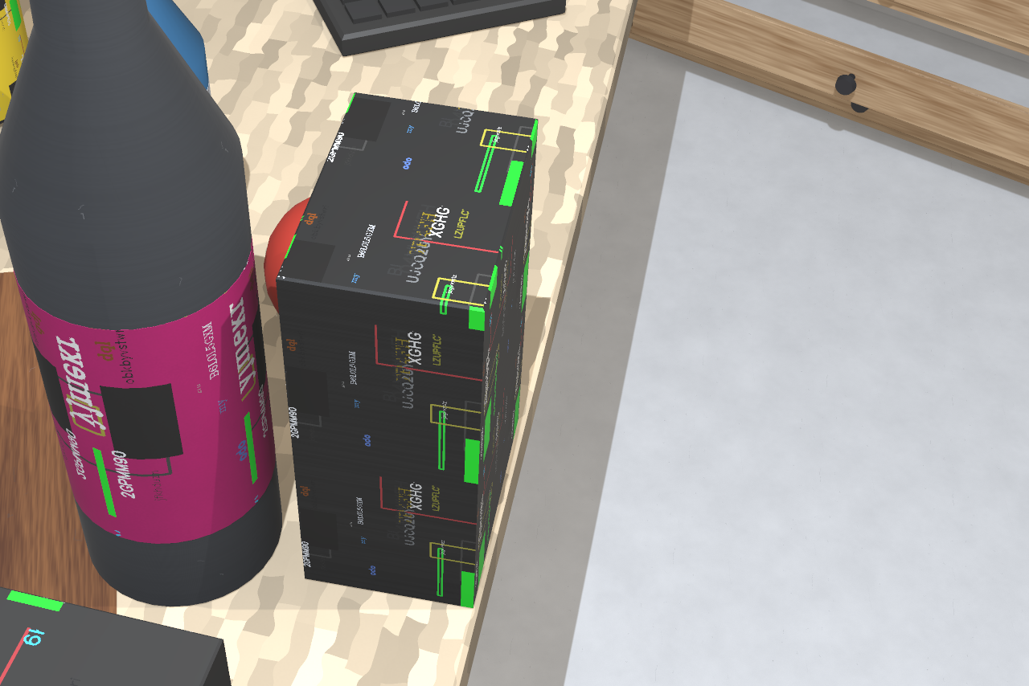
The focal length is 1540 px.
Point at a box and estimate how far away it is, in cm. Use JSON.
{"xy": [407, 343], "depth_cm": 48.8}
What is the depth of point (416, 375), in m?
0.498
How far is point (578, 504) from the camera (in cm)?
172.7
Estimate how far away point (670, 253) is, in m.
2.022
